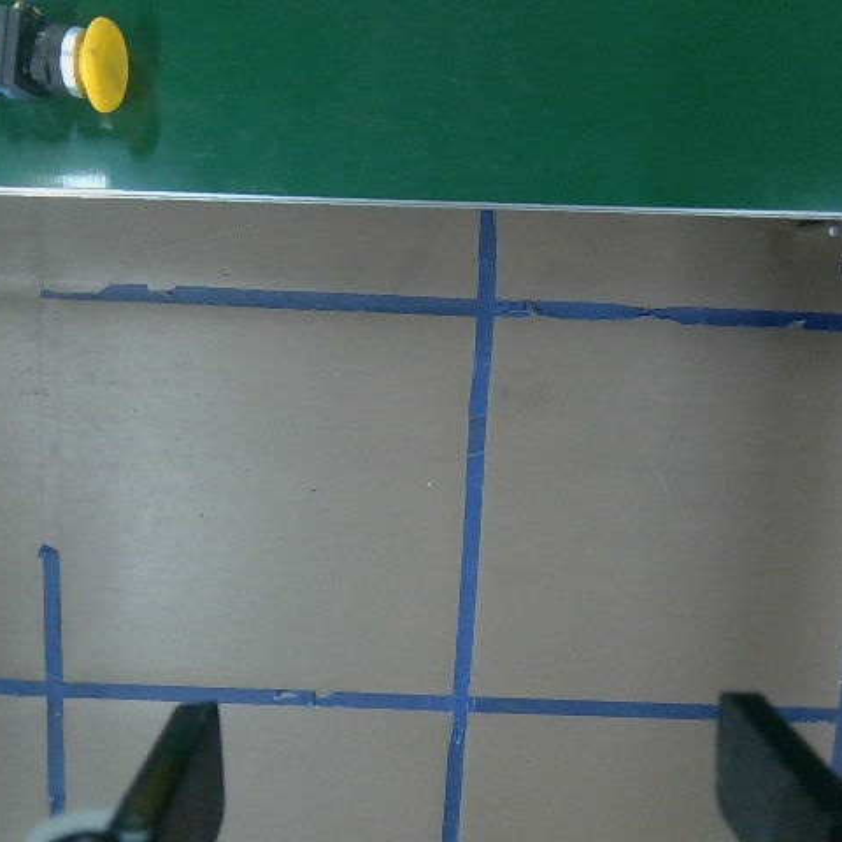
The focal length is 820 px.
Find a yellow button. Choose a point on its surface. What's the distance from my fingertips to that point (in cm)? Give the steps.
Where the fingertips would meet: at (463, 714), depth ≈ 16.0 cm
Yellow button: at (102, 53), depth ≈ 36.1 cm
Forward = object depth − fingertip depth = 36.1 − 16.0 = 20.1 cm
Right of the fingertips ≈ -14.5 cm
Down from the fingertips ≈ -22.1 cm
Total distance = √(forward² + right² + down²) = √(20.1² + (-14.5)² + (-22.1)²) = 33.2 cm
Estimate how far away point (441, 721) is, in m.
0.498
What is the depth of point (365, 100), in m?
0.376
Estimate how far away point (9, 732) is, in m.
0.496
